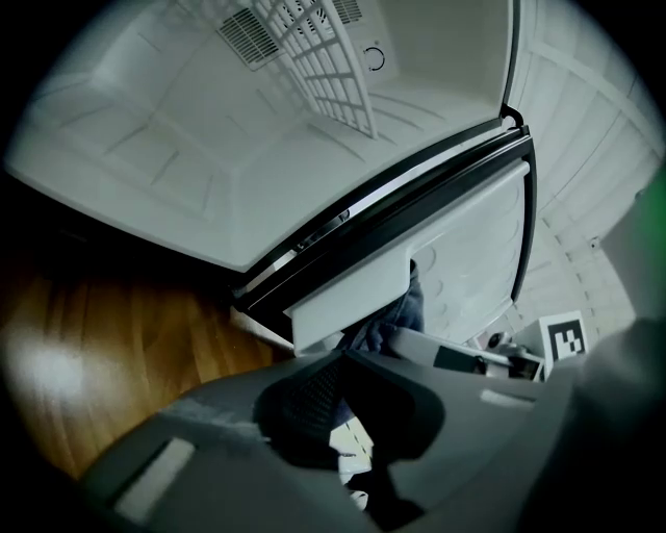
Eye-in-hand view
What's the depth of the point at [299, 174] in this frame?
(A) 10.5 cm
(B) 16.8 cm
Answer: (B)
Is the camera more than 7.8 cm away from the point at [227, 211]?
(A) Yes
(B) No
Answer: (A)
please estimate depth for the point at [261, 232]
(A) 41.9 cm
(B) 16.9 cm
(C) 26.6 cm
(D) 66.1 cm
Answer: (B)
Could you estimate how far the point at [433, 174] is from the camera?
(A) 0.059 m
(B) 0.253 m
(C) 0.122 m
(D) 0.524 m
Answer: (C)
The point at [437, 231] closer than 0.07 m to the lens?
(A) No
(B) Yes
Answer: (A)
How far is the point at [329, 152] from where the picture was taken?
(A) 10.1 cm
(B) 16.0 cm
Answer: (B)
